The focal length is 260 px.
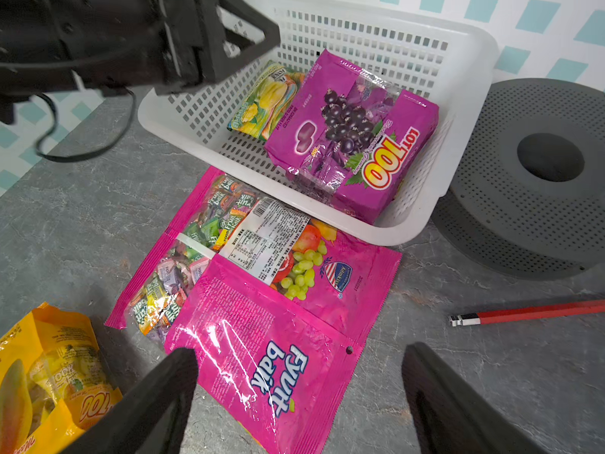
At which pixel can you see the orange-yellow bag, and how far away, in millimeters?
[17,386], 246 millimeters

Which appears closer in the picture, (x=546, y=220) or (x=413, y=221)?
(x=413, y=221)

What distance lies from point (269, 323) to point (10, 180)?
594 millimetres

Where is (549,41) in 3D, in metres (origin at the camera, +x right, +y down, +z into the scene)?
(0.306, -0.214, 0.315)

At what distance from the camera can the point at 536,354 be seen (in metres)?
0.252

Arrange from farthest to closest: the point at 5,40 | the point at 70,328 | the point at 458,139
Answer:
the point at 70,328 > the point at 458,139 > the point at 5,40

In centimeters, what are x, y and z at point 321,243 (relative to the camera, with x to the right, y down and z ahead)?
(2.2, 1.8, 29.8)

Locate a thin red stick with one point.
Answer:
(533, 311)

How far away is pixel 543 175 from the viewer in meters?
0.287

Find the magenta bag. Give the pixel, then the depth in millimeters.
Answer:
(267, 299), 269 millimeters

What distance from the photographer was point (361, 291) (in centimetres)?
28.5

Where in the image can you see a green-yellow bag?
(267, 101)

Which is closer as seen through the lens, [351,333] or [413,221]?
[413,221]

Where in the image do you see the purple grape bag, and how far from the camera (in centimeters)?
(350,133), 28.3 centimeters

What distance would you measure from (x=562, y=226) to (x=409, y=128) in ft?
0.513

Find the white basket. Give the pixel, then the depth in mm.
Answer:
(485, 57), 268 mm

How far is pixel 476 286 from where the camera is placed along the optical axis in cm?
28.2

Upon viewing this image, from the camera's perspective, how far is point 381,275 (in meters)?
0.291

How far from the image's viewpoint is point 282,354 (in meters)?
0.253

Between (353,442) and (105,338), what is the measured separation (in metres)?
0.302

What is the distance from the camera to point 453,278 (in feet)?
0.946

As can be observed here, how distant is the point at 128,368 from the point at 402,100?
1.364 feet

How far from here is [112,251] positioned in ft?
1.175
